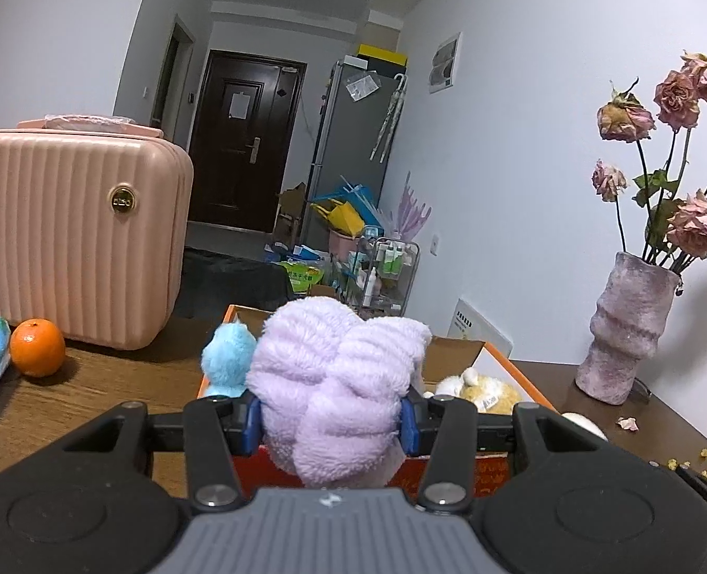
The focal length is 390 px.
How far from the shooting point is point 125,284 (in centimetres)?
34.4

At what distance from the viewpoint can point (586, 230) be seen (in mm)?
906

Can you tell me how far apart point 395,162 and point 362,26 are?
1.78 metres

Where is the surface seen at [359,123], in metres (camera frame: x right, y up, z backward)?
(0.055, 1.220, -2.746)

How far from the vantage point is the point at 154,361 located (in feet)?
1.27

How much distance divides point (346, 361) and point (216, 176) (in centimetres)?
466.7

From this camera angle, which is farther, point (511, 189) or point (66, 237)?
point (511, 189)

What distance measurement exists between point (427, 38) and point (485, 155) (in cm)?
147.0

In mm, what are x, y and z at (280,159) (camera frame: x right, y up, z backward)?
(-842, 1498, -4387)

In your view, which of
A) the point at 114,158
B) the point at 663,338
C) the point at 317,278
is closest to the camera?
the point at 114,158

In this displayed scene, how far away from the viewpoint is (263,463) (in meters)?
0.22

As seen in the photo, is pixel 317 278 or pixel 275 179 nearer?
pixel 317 278

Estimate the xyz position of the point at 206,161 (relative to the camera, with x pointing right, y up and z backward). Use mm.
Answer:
(-1720, 1477, -4212)

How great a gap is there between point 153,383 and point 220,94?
4509mm

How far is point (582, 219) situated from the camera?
0.93 m

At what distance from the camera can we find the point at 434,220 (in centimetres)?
191.2

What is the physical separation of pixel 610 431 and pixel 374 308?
1.70 meters

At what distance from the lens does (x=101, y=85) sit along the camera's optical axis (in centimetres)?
188.6

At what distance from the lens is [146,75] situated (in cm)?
234.0

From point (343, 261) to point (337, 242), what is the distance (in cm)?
17.5

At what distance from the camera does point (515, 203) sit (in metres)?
1.26

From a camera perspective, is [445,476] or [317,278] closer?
[445,476]

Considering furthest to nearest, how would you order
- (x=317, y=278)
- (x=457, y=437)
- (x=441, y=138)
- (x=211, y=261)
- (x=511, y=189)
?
(x=317, y=278) > (x=441, y=138) > (x=511, y=189) > (x=211, y=261) > (x=457, y=437)
